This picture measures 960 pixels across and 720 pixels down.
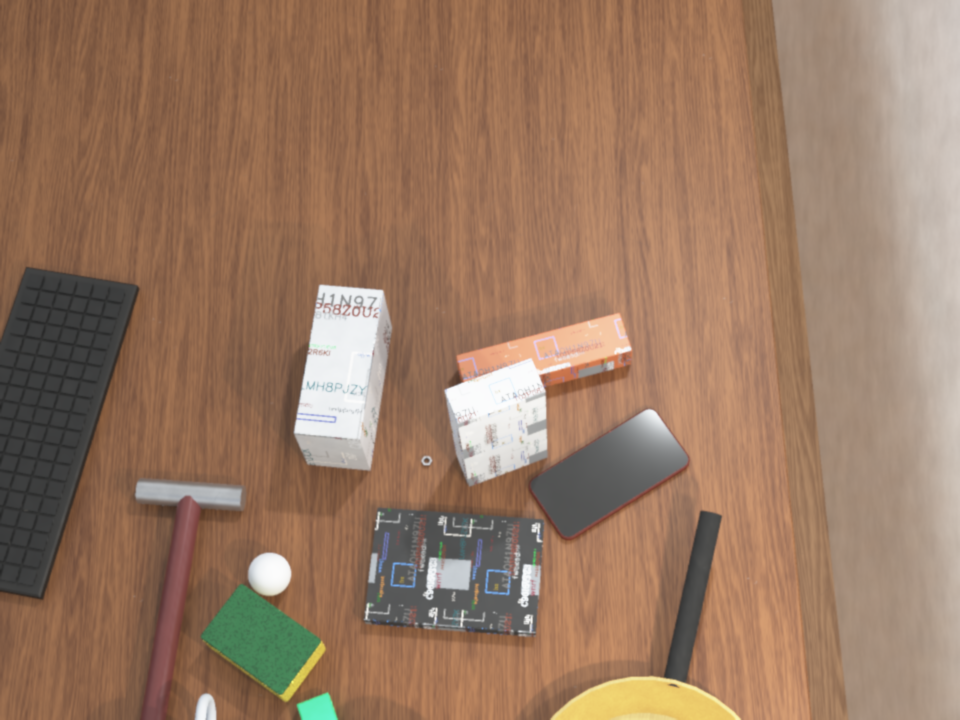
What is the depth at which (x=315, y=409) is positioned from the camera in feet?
5.277

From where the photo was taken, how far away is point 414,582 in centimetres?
161.4

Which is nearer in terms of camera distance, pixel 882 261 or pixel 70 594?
pixel 70 594

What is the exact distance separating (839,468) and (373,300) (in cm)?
98.2

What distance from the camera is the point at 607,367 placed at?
5.591 feet

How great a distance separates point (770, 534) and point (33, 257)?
86.5 cm

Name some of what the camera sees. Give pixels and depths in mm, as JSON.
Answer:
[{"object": "sponge", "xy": [263, 642], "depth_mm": 1575}, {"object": "ball", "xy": [269, 574], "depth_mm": 1600}]

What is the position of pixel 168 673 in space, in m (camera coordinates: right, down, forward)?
(-0.308, 0.310, 1.587)

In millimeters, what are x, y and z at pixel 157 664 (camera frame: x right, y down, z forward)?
(-319, 301, 1586)

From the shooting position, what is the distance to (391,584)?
1614mm

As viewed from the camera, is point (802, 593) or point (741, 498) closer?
point (741, 498)

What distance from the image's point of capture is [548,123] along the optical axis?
1836mm

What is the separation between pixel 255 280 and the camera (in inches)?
69.91

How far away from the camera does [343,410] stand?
1606mm

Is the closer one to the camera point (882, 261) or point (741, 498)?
point (741, 498)

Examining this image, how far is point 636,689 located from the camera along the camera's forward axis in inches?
60.83

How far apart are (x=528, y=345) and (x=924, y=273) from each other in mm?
470

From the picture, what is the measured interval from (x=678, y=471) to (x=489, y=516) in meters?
0.201
